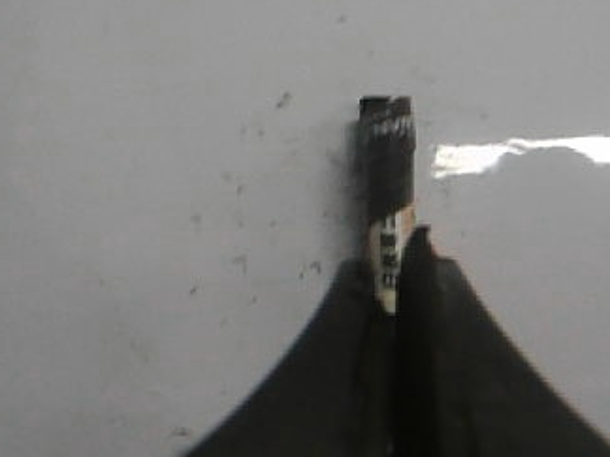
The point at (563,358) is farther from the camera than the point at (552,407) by 27.5 cm.
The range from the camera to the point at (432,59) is 36.1 cm.
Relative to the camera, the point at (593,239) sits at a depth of 35.7 cm.
